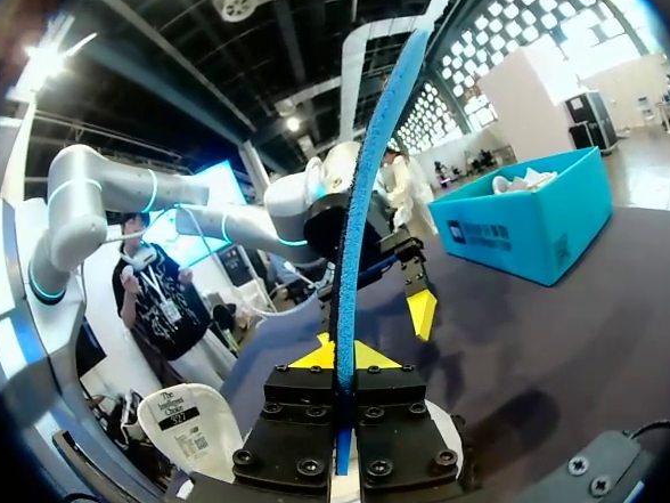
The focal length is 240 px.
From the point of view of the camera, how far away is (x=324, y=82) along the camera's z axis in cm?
535.2

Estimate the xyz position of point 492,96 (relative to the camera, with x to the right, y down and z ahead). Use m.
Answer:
(3.774, -3.817, 3.981)

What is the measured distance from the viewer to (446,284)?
440mm

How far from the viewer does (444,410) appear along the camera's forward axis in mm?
185

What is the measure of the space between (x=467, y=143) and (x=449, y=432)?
7819 millimetres

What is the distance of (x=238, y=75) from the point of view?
4028mm

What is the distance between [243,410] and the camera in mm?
338

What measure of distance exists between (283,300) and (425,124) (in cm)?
683.2

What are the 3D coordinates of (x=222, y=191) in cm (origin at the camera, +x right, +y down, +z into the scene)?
(-88.8, -47.5, 170.8)

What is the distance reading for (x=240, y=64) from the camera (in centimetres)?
373.0

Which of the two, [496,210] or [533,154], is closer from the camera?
[496,210]

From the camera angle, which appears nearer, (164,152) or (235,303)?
(235,303)

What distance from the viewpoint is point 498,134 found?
492.8cm

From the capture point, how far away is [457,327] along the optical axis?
0.987ft

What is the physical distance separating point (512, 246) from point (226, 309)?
12.415ft

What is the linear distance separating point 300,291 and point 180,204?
295.8 cm

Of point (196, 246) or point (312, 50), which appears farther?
point (312, 50)
